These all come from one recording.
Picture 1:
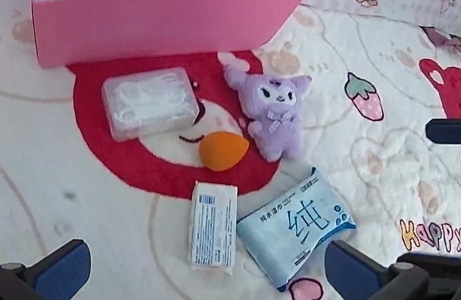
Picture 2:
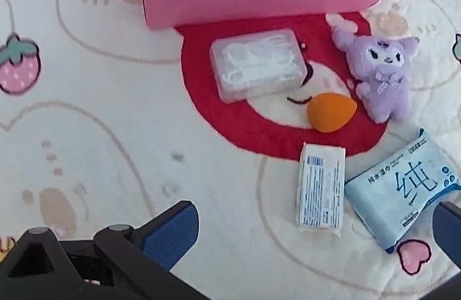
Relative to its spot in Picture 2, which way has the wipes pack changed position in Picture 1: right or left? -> left
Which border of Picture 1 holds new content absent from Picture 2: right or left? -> right
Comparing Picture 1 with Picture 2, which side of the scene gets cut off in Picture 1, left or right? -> left
